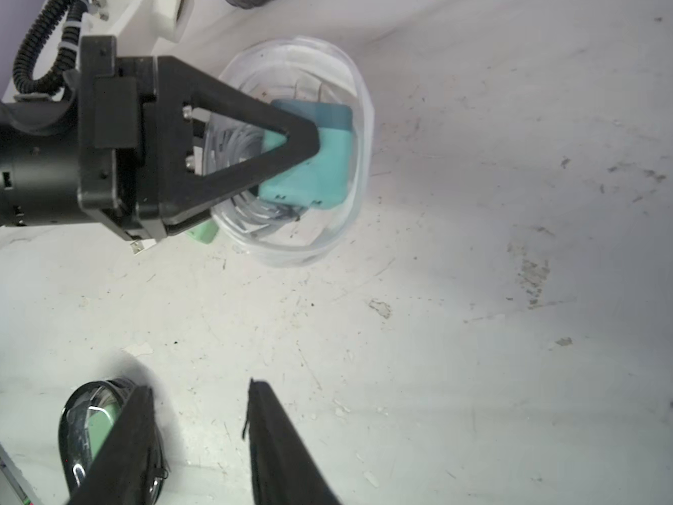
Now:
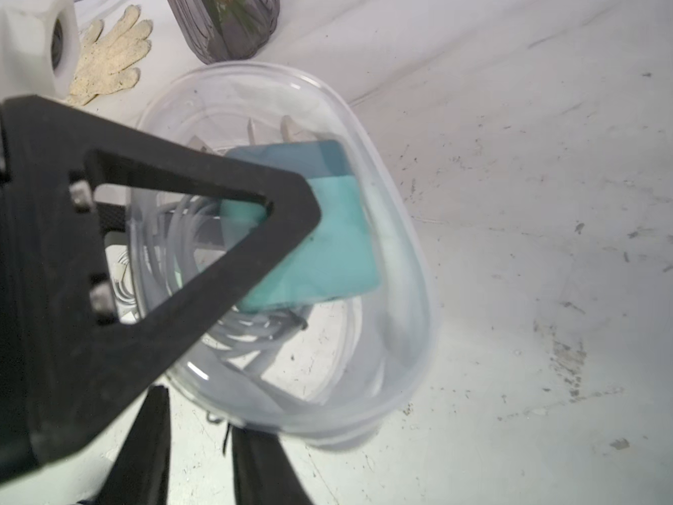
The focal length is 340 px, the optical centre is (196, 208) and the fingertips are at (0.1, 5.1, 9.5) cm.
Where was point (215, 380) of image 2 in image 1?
[236, 230]
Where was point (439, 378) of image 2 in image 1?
[417, 289]
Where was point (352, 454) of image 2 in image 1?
[335, 348]
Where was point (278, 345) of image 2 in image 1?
[280, 224]
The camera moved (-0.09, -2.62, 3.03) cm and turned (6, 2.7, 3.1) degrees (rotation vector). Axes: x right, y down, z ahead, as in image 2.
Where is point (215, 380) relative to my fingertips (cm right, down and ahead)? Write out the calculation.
Match in image 1: (236, 230)
Lens distortion: small
Corrected for the turn = (236, 230) rotated by (-6, -2.7, -3.1) degrees = (222, 264)
Shift in y = 264 - 380 = -116 px
Pixels from centre = 264 - 208 = 56 px
Depth = (focal length × move down - pixels from centre × move ahead) / shift = (340 × (-2.62) - 56 × 3.03) / (-116) = (-890.8 - 169.68) / (-116) = -1060.48 / (-116) = 9.1 cm
Right of the camera ≈ 0.5 cm
Down from the camera ≈ 4.3 cm
Offset = (right, down, depth) - fingertips = (0.5, 4.3, 9.1) - (0.1, 5.1, 9.5) = (0.4, -0.8, -0.4) cm
If I closed now, would that point be between the fingertips? yes
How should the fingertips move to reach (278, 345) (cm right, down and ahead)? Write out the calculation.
Match in image 1: (280, 224)
Lens distortion: small, but non-square pixels can throw off triangulation
Depth ≈ 10.8 cm
Right of the camera ≈ 2.6 cm
Down from the camera ≈ 4.1 cm
Offset = (right, down, depth) - fingertips = (2.6, 4.1, 10.8) - (0.1, 5.1, 9.5) = (2.5, -1.0, 1.3) cm
If I closed now, would that point be between the fingertips? no
